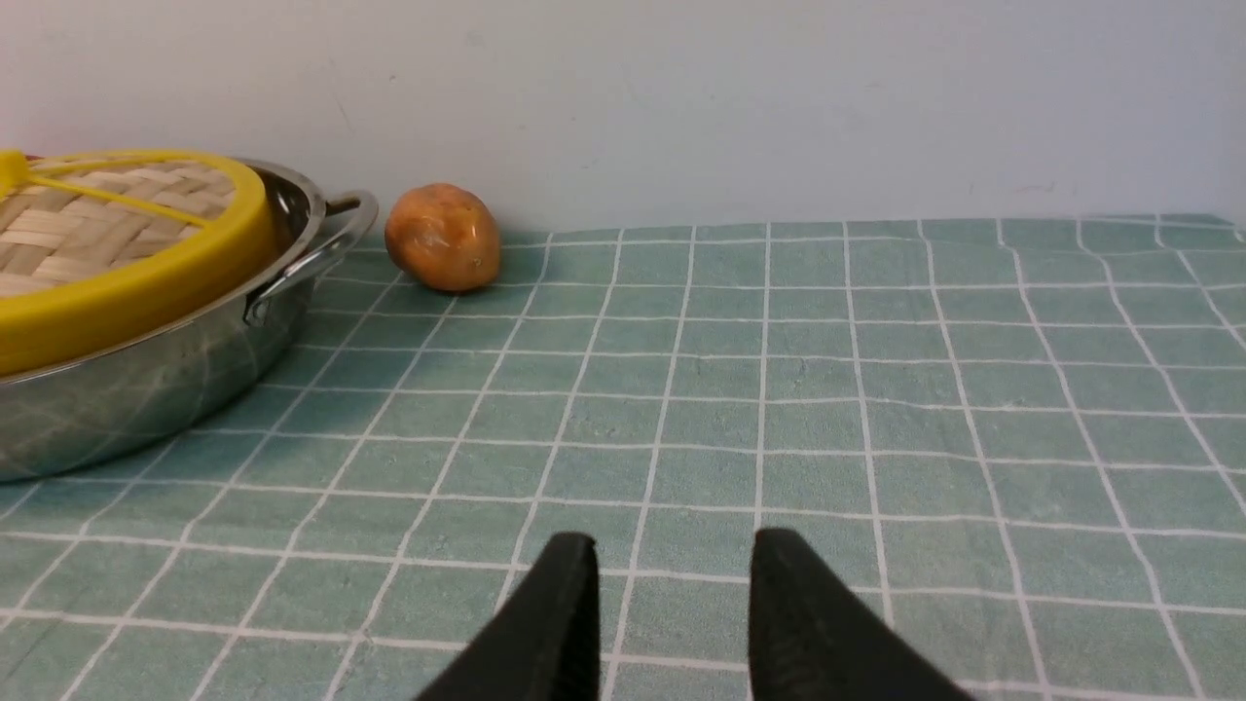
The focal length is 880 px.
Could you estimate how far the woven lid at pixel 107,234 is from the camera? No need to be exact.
I'd say 40 cm.
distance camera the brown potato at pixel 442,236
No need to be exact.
Somewhere near 50 cm.
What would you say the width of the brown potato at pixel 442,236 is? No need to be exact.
7 cm
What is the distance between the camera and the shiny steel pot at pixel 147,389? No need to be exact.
Somewhere near 37 cm.
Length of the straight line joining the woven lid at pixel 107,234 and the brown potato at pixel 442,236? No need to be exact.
I'd say 16 cm.
